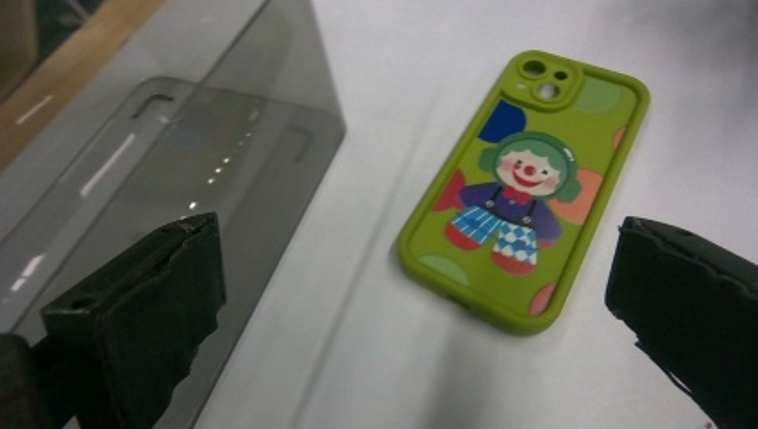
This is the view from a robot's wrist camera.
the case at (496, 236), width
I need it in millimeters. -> roughly 75 mm
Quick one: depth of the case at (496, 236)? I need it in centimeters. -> Estimated at 17.4 cm.
